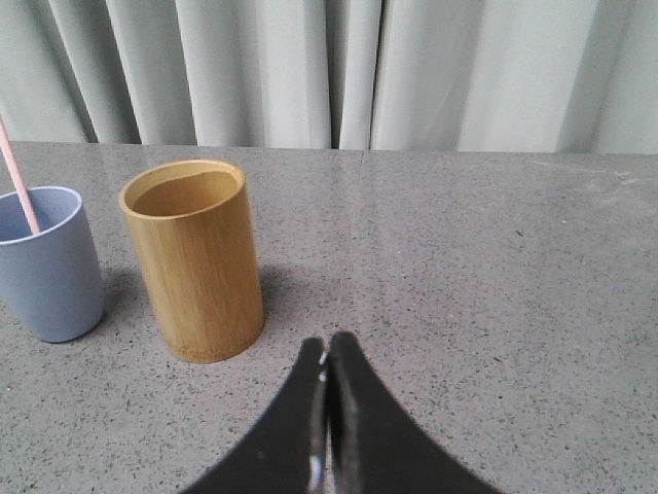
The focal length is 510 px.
object width the bamboo cup seen at (202, 218) (inches) = 3
farther from camera (the bamboo cup seen at (202, 218) vs the pale pink chopstick seen at (26, 205)) = pale pink chopstick
